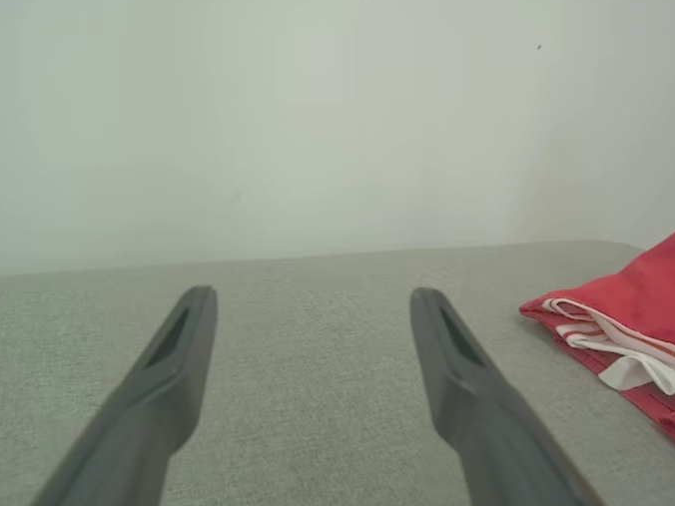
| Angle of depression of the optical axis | 23° |
